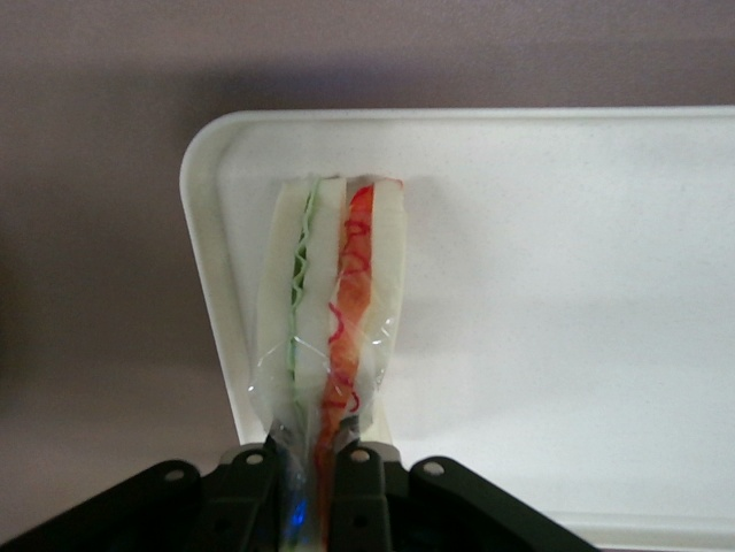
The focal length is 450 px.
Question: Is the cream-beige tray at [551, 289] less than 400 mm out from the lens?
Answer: Yes.

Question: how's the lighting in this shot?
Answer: a bit dim, with soft shadows

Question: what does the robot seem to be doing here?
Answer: picking up or placing a wrapped sandwich

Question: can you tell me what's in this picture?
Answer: a black gripper is holding a clear-wrapped sandwich with red and green fillings over a white tray on a brownish surface.

